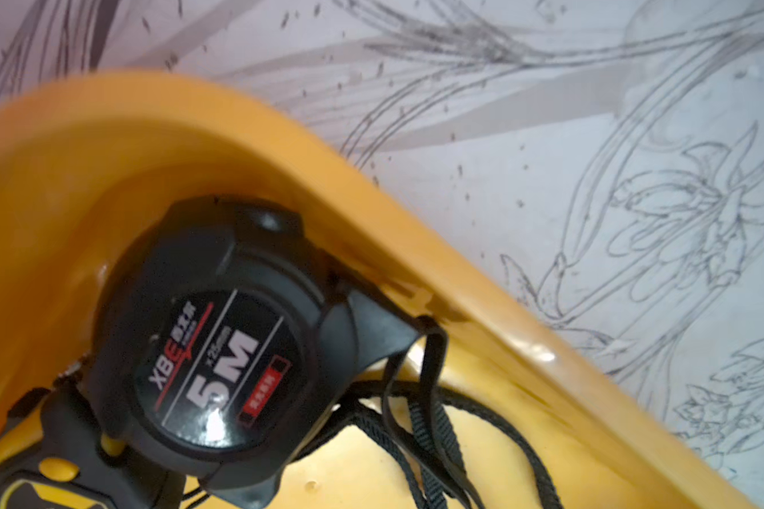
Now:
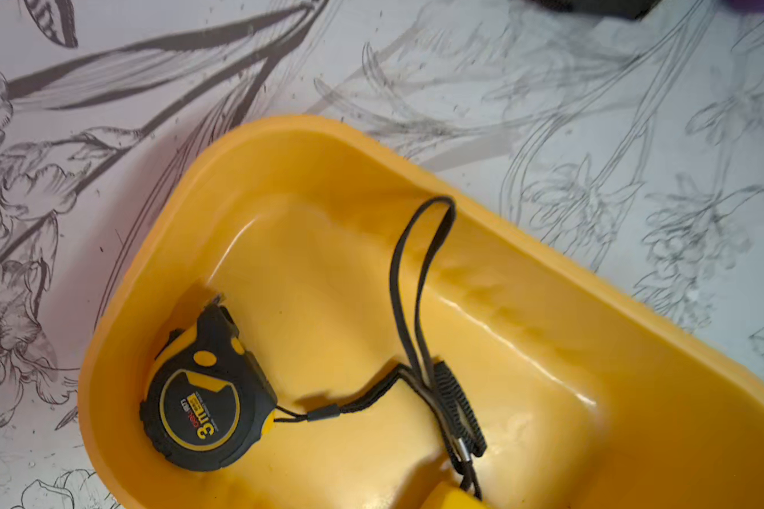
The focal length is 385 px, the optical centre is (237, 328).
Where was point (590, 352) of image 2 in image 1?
[648, 492]
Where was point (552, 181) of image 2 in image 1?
[673, 174]
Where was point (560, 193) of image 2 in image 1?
[677, 196]
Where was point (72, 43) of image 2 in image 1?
out of view
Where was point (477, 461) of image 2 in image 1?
out of view
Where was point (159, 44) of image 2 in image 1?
out of view
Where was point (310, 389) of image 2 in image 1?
hidden
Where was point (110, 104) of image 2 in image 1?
out of view
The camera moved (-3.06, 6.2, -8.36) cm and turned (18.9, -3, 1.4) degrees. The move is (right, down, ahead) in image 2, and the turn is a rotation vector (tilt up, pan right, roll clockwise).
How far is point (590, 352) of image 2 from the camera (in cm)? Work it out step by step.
Same point in image 1: (648, 492)
Lens distortion: small, but non-square pixels can throw off triangulation
Depth ≈ 16.6 cm
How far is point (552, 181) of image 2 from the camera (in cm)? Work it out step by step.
Same point in image 1: (673, 174)
Lens distortion: small, but non-square pixels can throw off triangulation
Depth ≈ 19.4 cm
